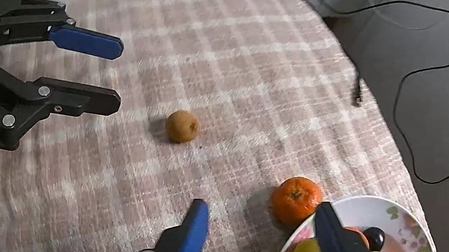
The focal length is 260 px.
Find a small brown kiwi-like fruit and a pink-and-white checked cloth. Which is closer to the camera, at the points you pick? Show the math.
Small brown kiwi-like fruit: at (182, 126), depth ≈ 20.1 cm
Pink-and-white checked cloth: at (236, 63), depth ≈ 26.0 cm
Compare the depths: 20.1 < 26.0
Answer: small brown kiwi-like fruit
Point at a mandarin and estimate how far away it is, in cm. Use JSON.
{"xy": [296, 200], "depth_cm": 18.8}
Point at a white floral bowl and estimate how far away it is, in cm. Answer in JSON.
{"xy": [406, 216], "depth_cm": 20.6}
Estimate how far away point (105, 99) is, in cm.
13.5
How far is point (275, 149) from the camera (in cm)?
23.5
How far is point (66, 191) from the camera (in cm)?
16.7
